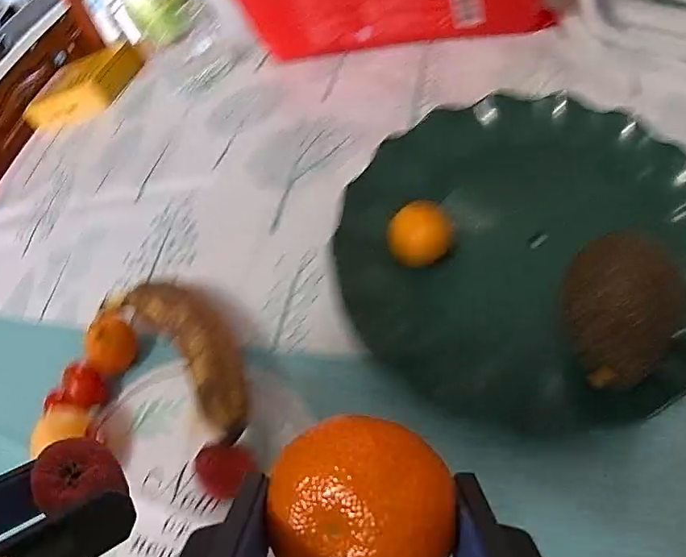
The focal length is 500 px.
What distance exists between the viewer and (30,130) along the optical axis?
134.0cm

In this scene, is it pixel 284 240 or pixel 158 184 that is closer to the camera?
pixel 284 240

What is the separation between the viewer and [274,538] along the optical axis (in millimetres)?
96

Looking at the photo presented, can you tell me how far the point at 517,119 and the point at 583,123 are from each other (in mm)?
46

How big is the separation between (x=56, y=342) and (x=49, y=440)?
0.140 metres

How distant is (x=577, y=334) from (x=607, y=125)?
17.2 centimetres

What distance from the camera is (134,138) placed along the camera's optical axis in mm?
509

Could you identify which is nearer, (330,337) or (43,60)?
(330,337)

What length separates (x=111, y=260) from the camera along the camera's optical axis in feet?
1.302

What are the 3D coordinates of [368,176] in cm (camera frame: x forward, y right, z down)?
(31.7, 1.6, -6.7)

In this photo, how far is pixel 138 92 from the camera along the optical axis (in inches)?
22.98

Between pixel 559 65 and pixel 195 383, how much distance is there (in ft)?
1.247

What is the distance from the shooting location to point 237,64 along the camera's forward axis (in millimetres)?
527

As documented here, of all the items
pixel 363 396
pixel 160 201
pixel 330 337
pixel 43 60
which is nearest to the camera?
pixel 363 396

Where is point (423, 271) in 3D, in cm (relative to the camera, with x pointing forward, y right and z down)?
(28.4, 4.7, -0.5)

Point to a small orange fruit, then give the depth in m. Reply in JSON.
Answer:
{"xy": [420, 231], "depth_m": 0.273}

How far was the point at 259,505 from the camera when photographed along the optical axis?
0.323 ft

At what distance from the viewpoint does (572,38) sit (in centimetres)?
39.2

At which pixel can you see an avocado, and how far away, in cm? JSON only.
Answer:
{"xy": [624, 306], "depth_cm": 18.9}
